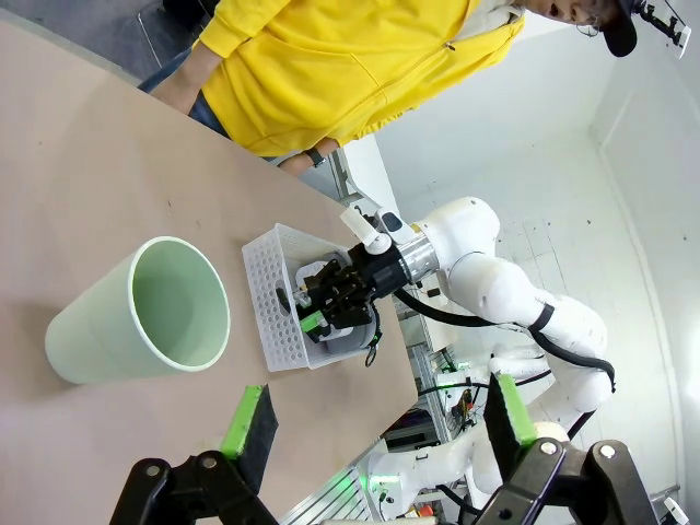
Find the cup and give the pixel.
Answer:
(142, 316)

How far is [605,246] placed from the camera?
3079mm

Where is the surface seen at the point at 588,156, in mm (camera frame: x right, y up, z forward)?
(2264, 1058, 3184)

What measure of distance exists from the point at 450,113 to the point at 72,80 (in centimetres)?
272.7

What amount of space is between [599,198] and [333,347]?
3459mm

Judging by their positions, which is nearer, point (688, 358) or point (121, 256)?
point (121, 256)

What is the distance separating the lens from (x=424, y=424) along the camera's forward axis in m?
2.382

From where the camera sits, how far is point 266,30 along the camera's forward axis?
1.958 ft

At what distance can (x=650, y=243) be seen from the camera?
2.738 meters

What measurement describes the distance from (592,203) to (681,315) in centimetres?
132.1

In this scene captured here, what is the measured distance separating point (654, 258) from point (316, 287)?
3435 mm

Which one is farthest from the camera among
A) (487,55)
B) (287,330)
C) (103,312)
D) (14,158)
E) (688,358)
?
(688,358)

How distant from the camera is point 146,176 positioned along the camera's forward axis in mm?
439

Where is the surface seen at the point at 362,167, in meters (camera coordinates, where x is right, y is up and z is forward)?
(0.047, 0.379, 1.459)

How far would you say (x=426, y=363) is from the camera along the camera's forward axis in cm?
209.9

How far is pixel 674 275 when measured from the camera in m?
2.459

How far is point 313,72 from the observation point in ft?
2.123

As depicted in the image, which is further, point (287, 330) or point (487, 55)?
point (487, 55)
